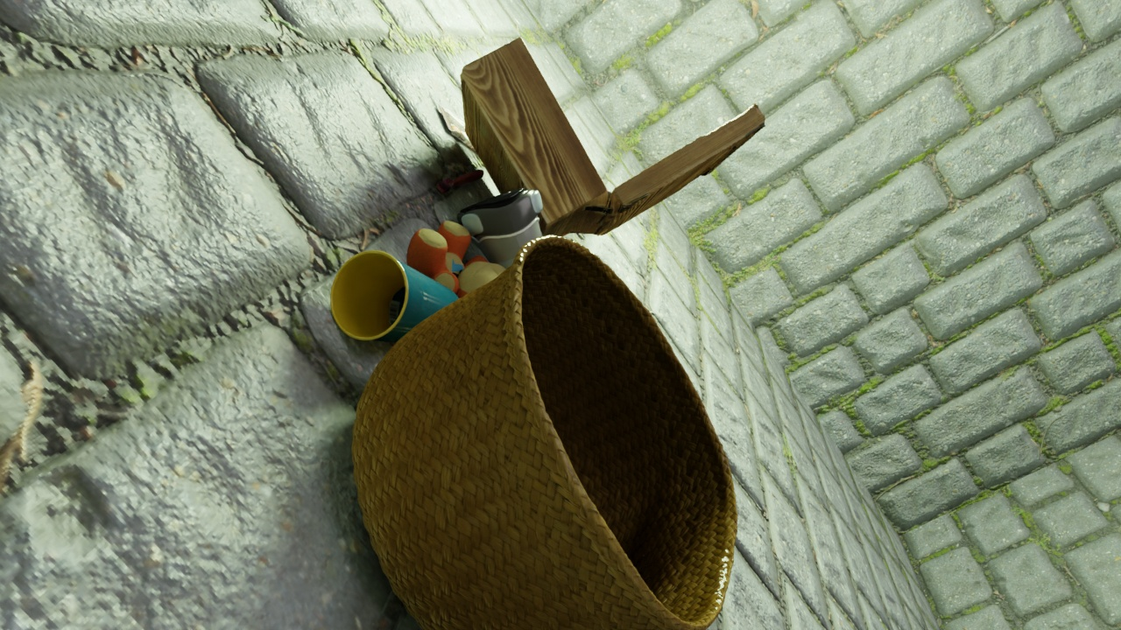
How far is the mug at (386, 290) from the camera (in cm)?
73.8
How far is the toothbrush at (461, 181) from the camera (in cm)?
115.6
